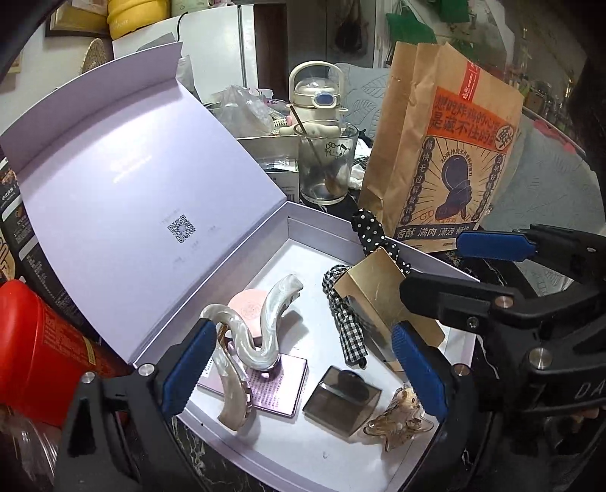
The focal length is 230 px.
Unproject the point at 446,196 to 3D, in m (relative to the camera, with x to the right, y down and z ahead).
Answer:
(0.154, -0.064, 0.207)

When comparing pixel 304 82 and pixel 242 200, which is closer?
pixel 242 200

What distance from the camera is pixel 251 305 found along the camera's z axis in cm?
20.2

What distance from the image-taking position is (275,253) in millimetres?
268

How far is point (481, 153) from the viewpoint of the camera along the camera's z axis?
16.9 cm

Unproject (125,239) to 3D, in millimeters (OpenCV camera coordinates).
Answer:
(-139, -13, 144)

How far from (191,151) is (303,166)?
6.43 inches

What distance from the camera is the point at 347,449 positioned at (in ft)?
0.446

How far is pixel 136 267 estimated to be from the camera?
5.77 inches

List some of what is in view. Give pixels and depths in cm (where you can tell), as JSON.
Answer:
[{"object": "pink round compact", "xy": [247, 307], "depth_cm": 20.1}, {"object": "open lavender box", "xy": [325, 235], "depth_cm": 25.0}, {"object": "lilac card", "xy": [272, 386], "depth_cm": 16.1}, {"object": "smoky clear case", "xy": [341, 401]}]

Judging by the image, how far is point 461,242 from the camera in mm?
134

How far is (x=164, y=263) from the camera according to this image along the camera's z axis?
16.1 cm

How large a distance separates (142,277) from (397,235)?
246 millimetres

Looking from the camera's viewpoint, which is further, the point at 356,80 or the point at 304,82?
the point at 356,80

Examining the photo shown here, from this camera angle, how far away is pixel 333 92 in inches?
12.08

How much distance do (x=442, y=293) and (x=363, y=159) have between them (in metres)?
0.423

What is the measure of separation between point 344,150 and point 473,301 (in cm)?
30.7

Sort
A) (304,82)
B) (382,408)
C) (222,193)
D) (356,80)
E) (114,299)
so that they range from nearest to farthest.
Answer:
(114,299), (382,408), (222,193), (304,82), (356,80)
